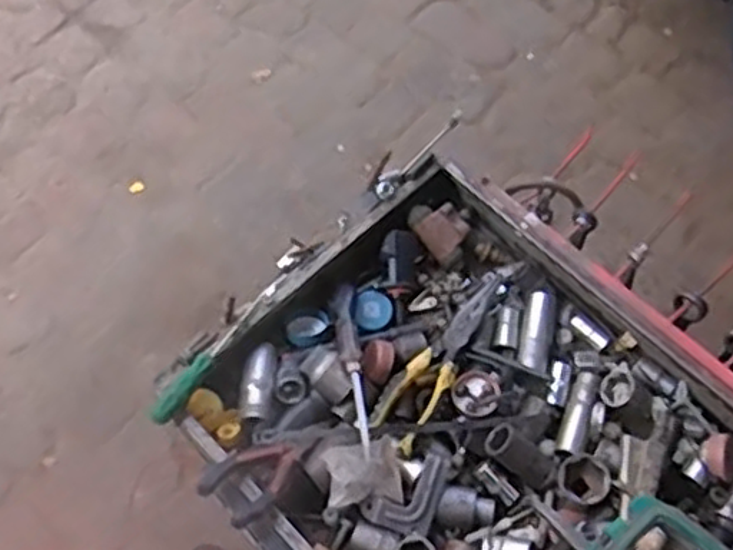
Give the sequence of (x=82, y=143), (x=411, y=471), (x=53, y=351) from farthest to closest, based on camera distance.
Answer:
(x=82, y=143) > (x=53, y=351) > (x=411, y=471)

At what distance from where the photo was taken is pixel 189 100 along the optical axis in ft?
5.962

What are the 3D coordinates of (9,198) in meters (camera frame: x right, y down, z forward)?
(-0.701, -0.150, 1.722)

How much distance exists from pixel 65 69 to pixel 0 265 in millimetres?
487

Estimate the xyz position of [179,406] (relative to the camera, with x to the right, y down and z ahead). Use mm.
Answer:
(-152, 106, 712)

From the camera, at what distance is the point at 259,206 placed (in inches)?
67.09

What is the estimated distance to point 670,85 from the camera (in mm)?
1750

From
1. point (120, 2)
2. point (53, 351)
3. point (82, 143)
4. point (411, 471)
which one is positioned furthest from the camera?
point (120, 2)

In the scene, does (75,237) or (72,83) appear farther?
(72,83)

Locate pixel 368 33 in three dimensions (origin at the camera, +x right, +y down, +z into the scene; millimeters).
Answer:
(5, -513, 1862)

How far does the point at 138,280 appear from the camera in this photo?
1626mm

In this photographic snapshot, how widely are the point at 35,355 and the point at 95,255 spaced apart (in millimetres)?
217

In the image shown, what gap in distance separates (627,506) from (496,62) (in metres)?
1.295

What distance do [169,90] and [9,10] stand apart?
1.494 ft

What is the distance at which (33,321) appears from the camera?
159.3 cm

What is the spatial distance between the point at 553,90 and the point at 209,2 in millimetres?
786

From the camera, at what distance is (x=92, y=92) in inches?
72.72

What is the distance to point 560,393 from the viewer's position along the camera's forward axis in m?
0.766

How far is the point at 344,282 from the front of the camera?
0.813 m

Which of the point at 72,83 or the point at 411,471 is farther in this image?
the point at 72,83

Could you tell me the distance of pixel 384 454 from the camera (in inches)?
28.49

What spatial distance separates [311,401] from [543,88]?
1.192 metres
